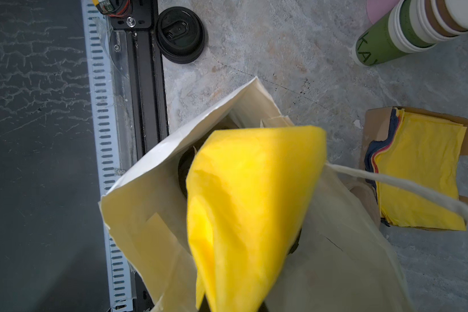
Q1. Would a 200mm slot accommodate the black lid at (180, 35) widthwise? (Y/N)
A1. Y

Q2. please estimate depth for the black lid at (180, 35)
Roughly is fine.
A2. 343mm from the camera.

